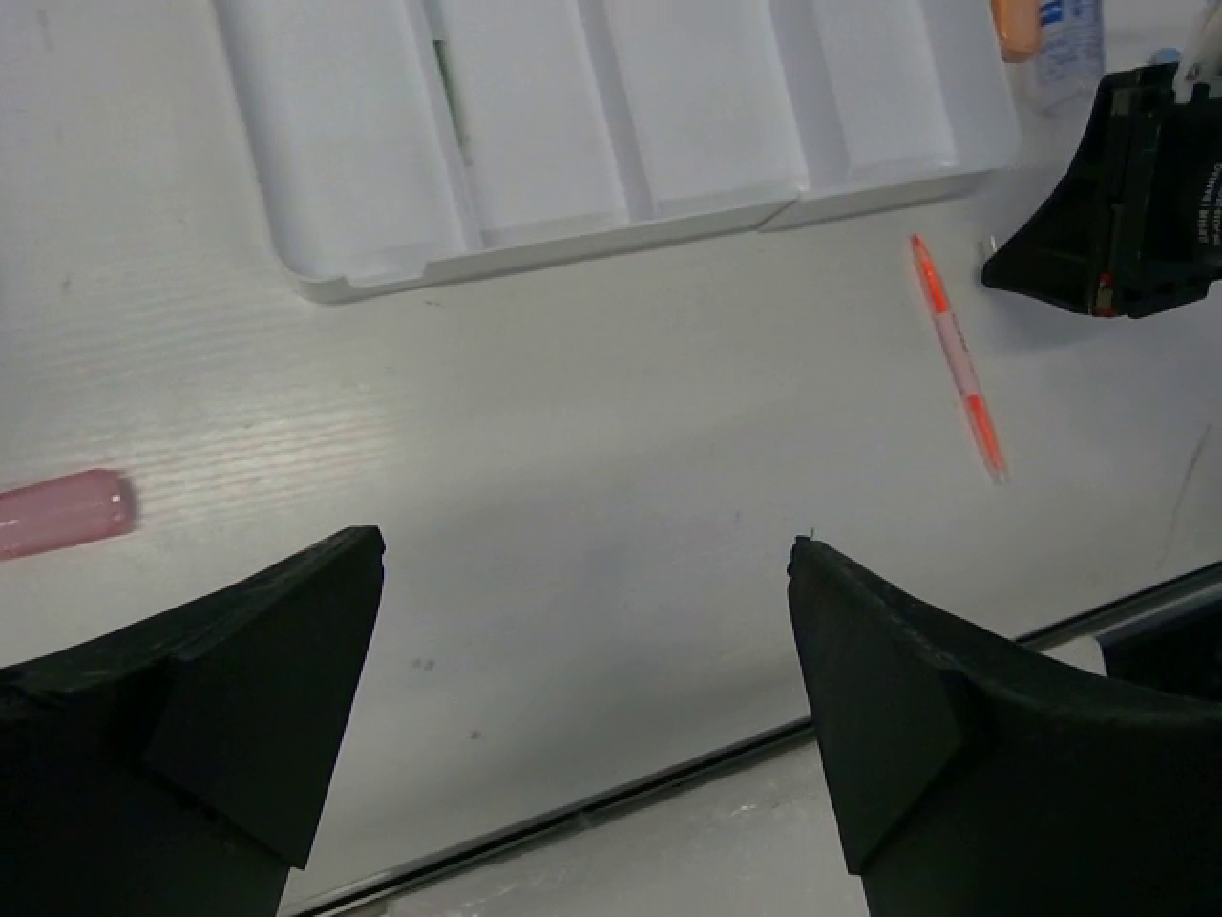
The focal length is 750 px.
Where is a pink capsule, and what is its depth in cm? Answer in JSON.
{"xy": [83, 507], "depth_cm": 28.9}
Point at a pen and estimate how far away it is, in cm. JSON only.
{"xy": [936, 295], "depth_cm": 40.7}
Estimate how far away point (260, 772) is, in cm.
10.0
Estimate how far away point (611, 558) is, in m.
0.356
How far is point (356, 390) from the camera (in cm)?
32.5
